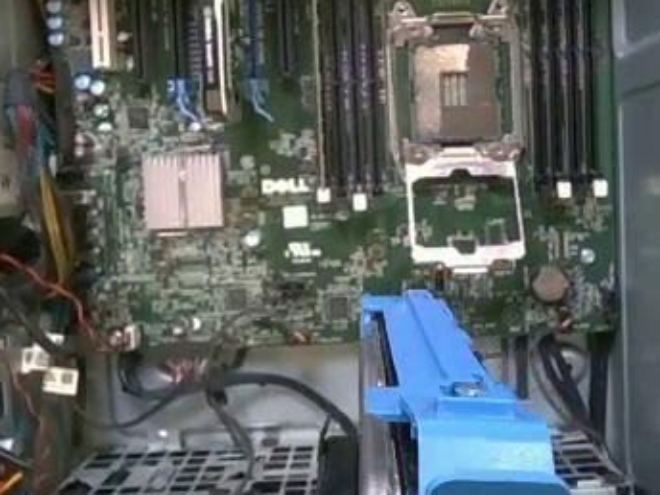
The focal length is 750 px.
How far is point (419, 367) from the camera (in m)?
0.13
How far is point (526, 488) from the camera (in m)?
0.09
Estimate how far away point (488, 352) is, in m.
0.46
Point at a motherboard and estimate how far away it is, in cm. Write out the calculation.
Location: (330, 50)
Edges: (68, 88), (608, 67)
Size in pixels = √((608 − 68)² + (88 − 67)²) = 540 px
Real size ≈ 31.1 cm
Distance from the camera = focal length × real size ÷ size in pixels = 750 × 31.1 ÷ 540 = 43.2 cm
